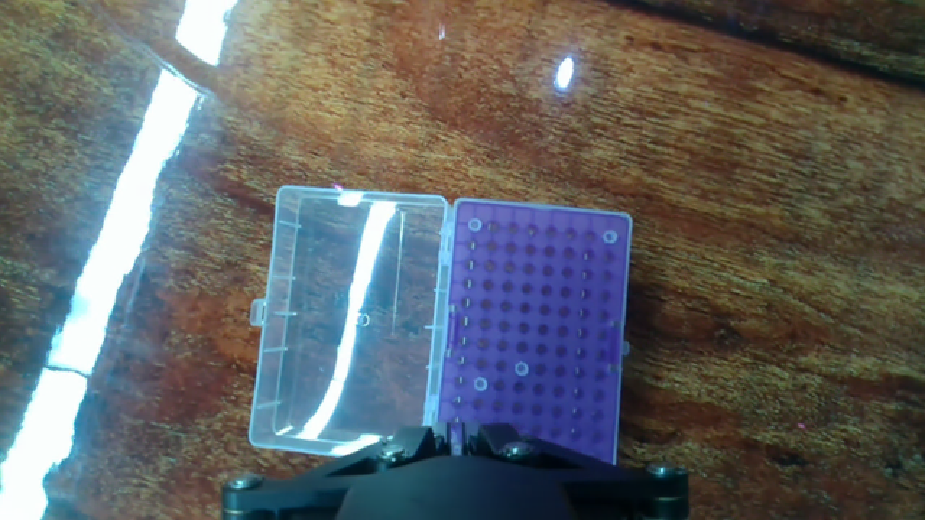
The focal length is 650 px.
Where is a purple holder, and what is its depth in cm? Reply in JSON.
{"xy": [541, 254], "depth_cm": 29.8}
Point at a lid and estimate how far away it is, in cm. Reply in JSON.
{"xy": [349, 315], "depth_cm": 33.8}
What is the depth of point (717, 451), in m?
0.338
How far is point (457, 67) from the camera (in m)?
0.350
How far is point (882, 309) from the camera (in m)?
0.345
